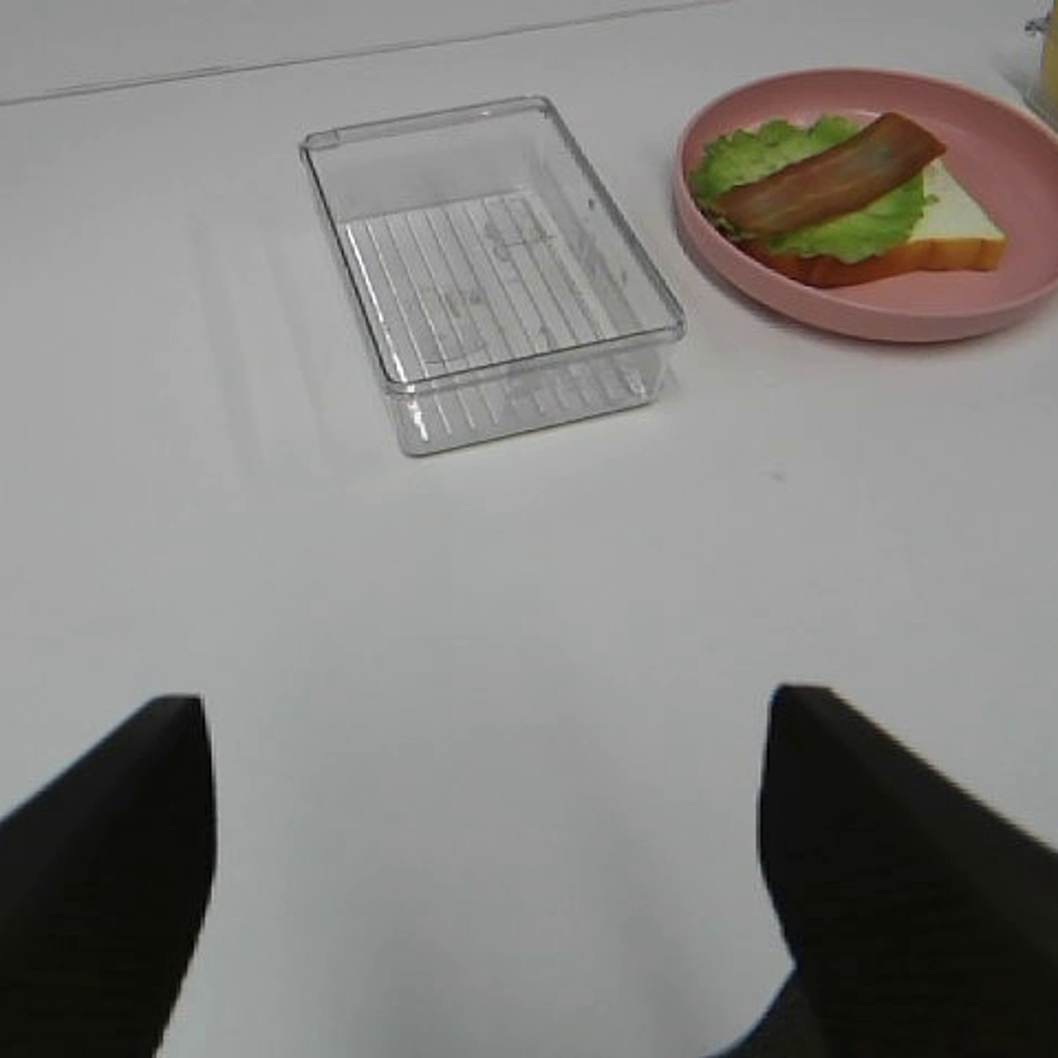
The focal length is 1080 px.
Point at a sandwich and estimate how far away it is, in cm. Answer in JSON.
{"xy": [836, 199], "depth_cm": 54.1}
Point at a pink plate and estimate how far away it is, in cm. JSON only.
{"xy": [1019, 170], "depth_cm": 58.5}
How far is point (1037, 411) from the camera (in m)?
0.50
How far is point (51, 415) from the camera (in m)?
0.49
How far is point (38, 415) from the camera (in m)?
0.49
